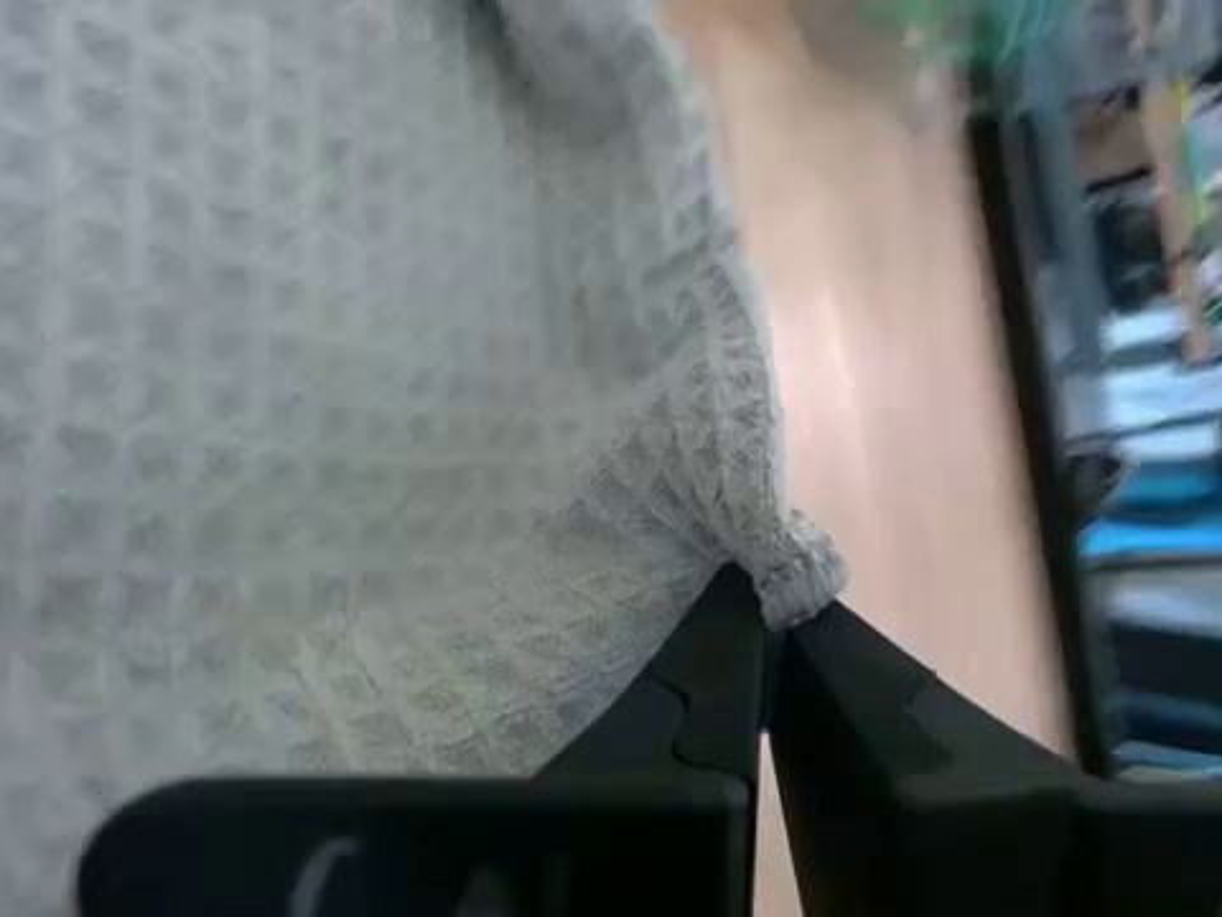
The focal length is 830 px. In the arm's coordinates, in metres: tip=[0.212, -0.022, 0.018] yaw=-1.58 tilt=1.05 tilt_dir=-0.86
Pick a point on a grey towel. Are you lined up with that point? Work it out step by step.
Grey towel: at (800, 566)
Going straight down, the gripper lands at: (605, 609)
Offset right in the image ≈ -0.009 m (measured in the arm's xy plane; from this camera angle, the point appears right of the landing spot)
Offset up in the image ≈ 0.003 m
Image right, in the arm's axes = (cos(yaw), sin(yaw)) = (cos(-1.58), sin(-1.58)) = (-0.009, -1.000)
Image up, in the arm's axes = (-sin(yaw), cos(yaw)) = (1.000, -0.009)
Move = offset right · image right + offset up · image up = -0.009 · (-0.009, -1.000) + 0.003 · (1.000, -0.009) = (0.003, 0.009) m
Target = tip + move = (0.212, -0.022) + (0.003, 0.009) = (0.215, -0.013) m
Length of the move = √(0.003² + 0.009²) = 0.009 m
Lined up (within 0.02 m)? 0.009 < 0.02, so yes
